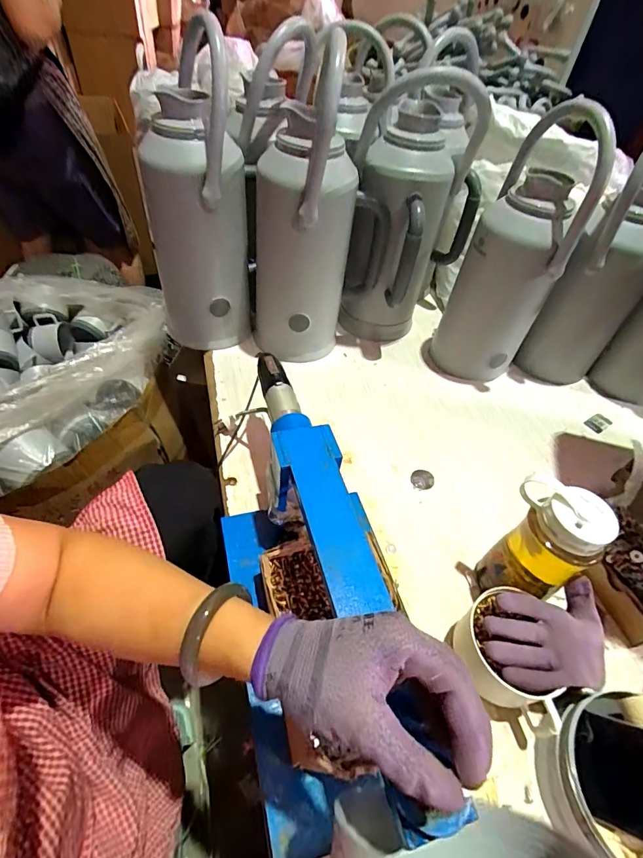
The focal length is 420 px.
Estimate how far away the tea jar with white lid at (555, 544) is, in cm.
48.8
